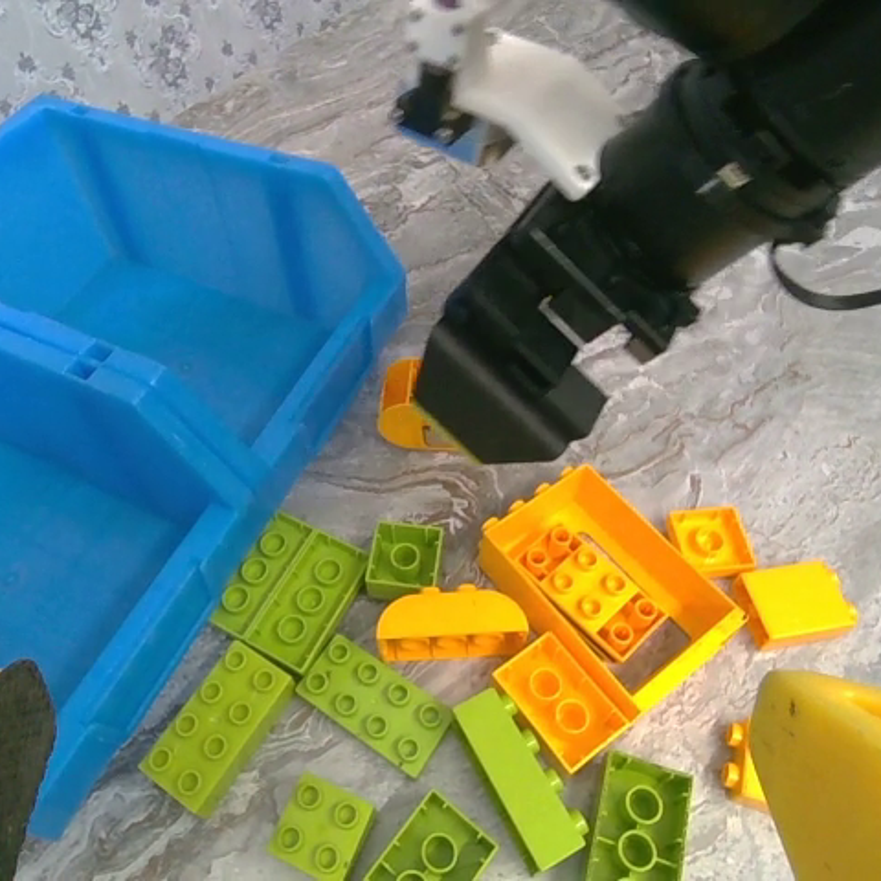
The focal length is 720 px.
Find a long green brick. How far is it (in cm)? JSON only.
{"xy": [643, 806], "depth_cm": 27.1}
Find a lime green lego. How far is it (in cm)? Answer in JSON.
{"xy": [325, 825], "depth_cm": 27.4}
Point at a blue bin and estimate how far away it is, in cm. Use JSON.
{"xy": [72, 368], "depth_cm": 29.3}
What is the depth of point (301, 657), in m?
0.32
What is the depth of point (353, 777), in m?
0.30
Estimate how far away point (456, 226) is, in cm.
49.4
